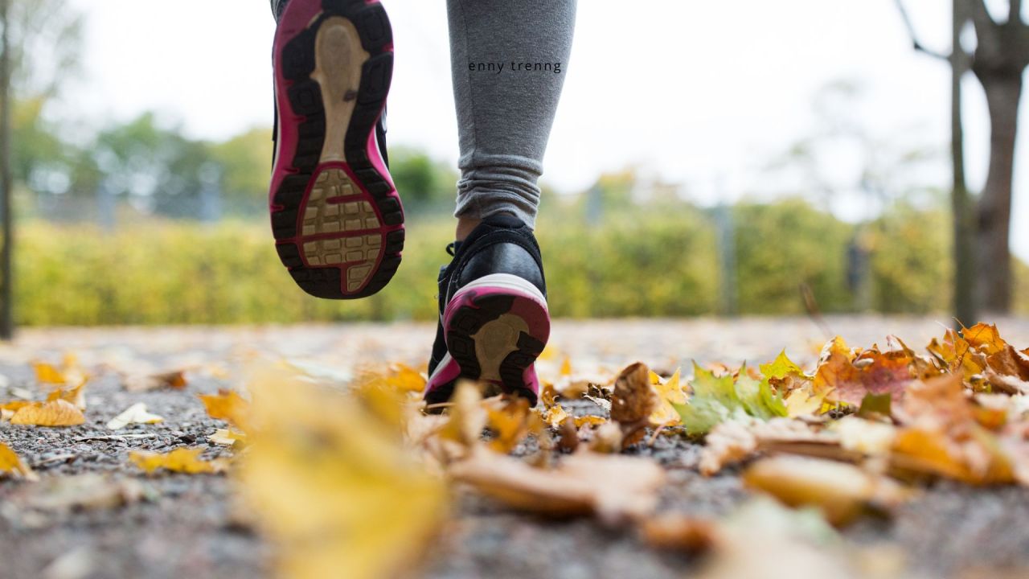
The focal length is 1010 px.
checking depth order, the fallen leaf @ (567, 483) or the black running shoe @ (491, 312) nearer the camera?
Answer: The fallen leaf, it seems.
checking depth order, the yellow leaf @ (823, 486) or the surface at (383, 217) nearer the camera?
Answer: The yellow leaf @ (823, 486), it seems.
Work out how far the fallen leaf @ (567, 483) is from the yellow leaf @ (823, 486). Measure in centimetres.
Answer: They're about 14.3 centimetres apart.
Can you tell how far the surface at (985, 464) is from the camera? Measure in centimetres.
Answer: It's roughly 61.2 centimetres from the lens.
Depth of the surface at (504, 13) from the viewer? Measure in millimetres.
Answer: 931 millimetres.
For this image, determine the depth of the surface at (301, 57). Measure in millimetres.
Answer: Roughly 843 millimetres.
